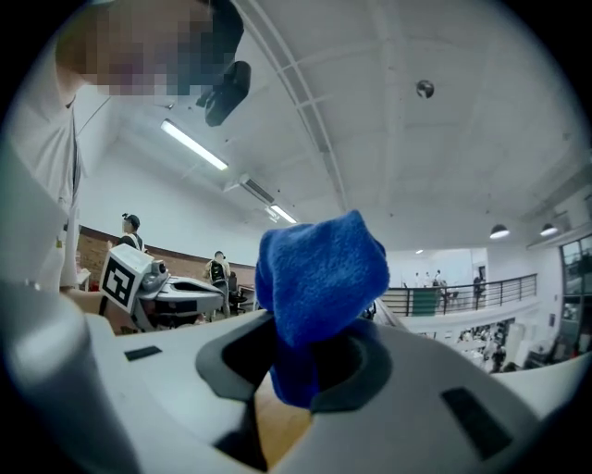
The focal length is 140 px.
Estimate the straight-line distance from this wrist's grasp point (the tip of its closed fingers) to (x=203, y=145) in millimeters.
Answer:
2566

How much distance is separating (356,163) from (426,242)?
3.062 m

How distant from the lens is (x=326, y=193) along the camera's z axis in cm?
367.5

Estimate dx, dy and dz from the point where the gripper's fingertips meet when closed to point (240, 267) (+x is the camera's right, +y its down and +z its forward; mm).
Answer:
(-1876, 871, 4240)

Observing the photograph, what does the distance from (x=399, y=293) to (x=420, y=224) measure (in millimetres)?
2165

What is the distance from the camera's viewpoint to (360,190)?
3453 millimetres

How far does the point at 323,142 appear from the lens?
217.8 cm

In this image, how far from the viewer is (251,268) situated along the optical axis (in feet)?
15.538

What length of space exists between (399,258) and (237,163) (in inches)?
212.31

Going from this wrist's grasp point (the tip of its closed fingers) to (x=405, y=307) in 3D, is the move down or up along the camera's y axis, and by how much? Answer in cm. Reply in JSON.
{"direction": "down", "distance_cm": 201.4}

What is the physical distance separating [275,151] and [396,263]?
15.675 ft

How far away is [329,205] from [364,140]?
7.351ft

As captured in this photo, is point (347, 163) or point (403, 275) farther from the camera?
point (403, 275)

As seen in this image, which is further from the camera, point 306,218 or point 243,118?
point 306,218

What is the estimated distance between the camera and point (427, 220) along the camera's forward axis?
3.189 metres

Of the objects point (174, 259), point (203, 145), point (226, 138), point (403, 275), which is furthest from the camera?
point (403, 275)

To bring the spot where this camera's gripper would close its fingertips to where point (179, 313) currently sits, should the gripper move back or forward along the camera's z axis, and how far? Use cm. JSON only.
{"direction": "forward", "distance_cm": 4.6}

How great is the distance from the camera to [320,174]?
286.8 cm

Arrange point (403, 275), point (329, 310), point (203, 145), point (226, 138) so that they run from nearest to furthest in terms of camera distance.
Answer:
point (329, 310), point (203, 145), point (226, 138), point (403, 275)

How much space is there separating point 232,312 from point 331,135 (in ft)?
15.827

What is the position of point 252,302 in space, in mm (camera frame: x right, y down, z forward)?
(-1464, 2083, 4259)

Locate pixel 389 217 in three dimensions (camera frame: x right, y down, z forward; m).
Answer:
(2.781, -0.657, 3.753)

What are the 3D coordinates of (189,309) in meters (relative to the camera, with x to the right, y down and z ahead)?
(-0.161, 0.105, 0.164)

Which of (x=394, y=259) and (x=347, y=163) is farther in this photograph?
(x=394, y=259)

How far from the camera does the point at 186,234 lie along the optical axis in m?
2.873

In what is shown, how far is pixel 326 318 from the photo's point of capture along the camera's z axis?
2.88 inches

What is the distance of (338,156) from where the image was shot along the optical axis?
2.576m
